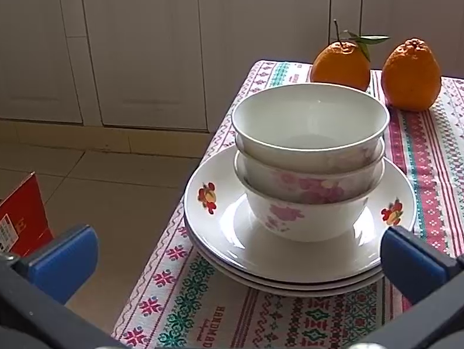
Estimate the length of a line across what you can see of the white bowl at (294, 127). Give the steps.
Physical span ≈ 10.5 cm
Edges: (234, 128), (385, 128)
Span in the image = 385 - 234 = 151 px
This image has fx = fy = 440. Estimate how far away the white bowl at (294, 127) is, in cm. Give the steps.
Distance = focal length × physical span / span in the image = 440 × 10.5 / 151 = 30.6 cm
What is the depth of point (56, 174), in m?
1.40
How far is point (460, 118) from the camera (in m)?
0.53
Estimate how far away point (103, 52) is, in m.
1.33
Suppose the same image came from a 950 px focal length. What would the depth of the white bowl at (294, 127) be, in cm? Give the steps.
Distance = focal length × physical span / span in the image = 950 × 10.5 / 151 = 66.1 cm
